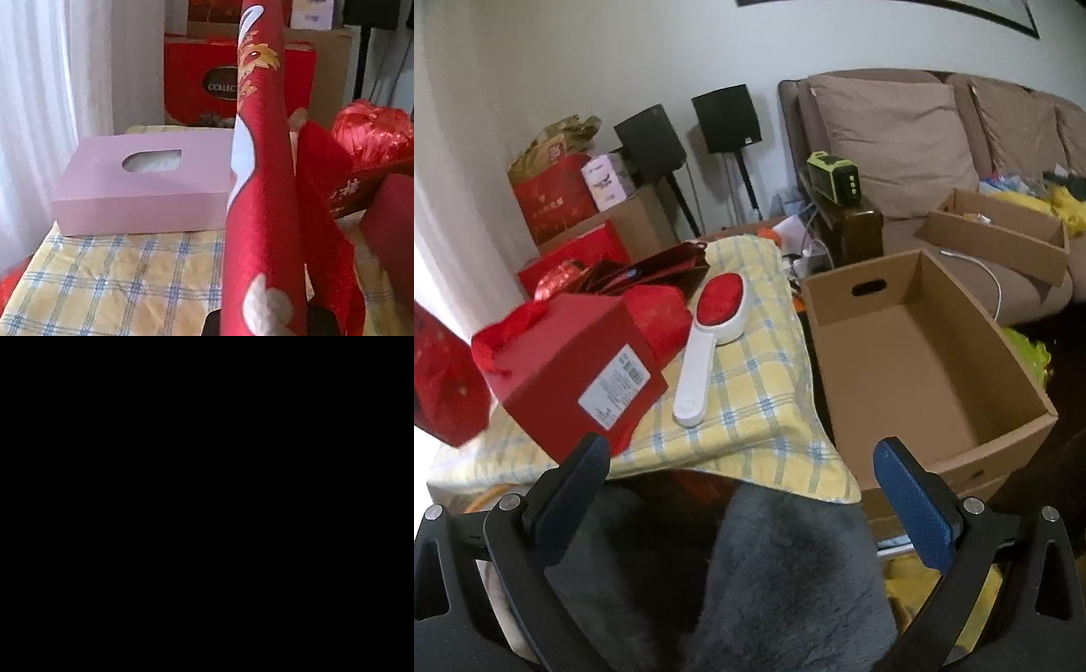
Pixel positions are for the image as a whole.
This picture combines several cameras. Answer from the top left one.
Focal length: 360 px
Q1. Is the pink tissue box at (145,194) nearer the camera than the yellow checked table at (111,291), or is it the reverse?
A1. The yellow checked table, it seems.

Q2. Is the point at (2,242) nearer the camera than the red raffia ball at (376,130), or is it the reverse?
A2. The red raffia ball at (376,130), it seems.

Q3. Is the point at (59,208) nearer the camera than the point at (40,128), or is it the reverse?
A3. The point at (59,208), it seems.

